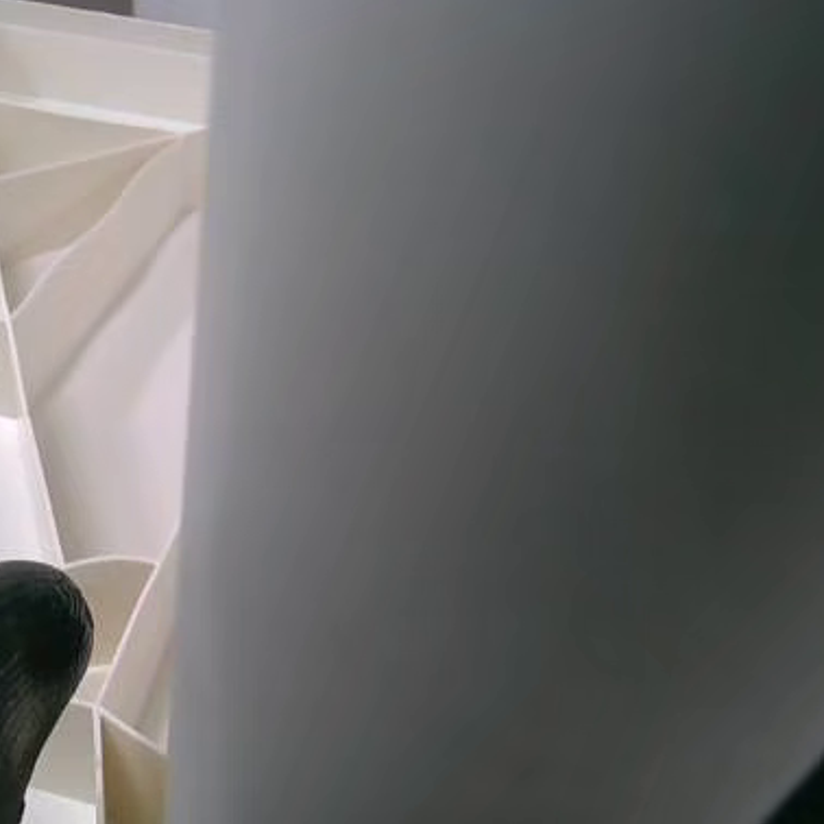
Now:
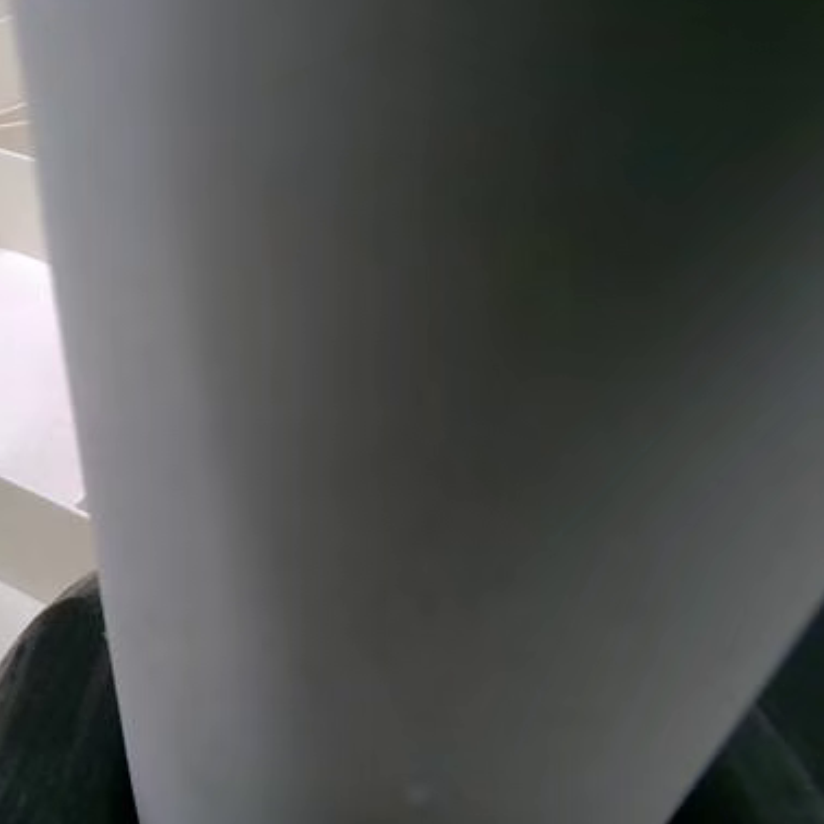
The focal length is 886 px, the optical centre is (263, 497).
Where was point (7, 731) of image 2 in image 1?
on the gripper
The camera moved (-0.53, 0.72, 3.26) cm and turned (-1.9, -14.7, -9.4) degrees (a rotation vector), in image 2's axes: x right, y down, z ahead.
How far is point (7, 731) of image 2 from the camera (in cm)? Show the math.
In image 1: it moves with the camera, so can't triangulate
Estimated depth ≈ 6.2 cm
